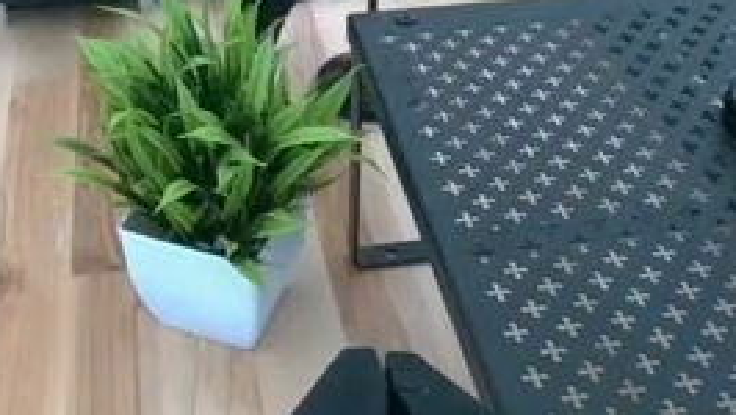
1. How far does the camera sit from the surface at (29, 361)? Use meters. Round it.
0.40 meters
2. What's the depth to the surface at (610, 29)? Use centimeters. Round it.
37 centimeters
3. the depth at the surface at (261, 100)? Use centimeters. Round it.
33 centimeters
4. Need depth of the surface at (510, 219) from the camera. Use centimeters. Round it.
29 centimeters
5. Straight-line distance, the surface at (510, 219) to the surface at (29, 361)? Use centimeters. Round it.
24 centimeters
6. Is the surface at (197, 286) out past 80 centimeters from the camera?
no
